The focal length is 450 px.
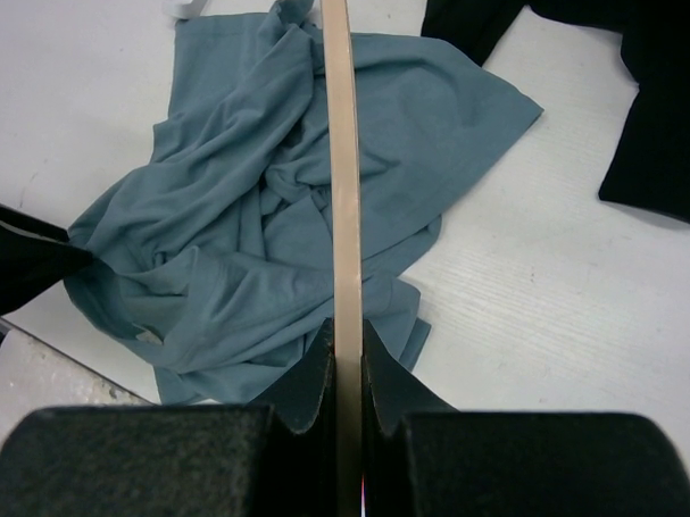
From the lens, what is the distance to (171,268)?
0.367 meters

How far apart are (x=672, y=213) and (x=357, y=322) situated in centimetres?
35.2

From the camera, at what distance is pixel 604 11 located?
38.7 centimetres

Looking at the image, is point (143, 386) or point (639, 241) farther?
point (143, 386)

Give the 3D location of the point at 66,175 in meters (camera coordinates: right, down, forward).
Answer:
(-0.309, -0.092, 0.499)

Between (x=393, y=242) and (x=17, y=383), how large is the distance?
15.69 inches

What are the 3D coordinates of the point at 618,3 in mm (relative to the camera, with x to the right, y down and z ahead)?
(234, -218, 376)

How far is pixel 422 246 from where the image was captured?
0.393m

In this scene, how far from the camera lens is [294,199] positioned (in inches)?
15.93

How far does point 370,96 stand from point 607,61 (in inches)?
8.54

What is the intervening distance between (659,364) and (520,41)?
1.016 ft

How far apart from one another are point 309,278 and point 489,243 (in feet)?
0.517

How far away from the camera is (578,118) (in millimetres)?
392

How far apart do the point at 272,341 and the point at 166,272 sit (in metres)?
0.104

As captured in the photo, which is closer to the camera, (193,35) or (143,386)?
(143,386)

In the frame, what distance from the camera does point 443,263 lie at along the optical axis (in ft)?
1.277

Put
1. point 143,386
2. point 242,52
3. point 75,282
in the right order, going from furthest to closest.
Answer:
point 242,52, point 143,386, point 75,282

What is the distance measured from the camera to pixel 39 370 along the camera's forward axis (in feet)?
1.458

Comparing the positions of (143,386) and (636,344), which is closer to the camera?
(636,344)

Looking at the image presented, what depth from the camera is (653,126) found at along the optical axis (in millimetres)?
360

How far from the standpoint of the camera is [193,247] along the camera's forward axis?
0.359 metres

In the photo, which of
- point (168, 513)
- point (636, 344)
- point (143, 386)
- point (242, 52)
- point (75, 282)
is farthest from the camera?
point (242, 52)

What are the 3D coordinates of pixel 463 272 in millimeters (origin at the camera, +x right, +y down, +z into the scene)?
(102, 12, 384)
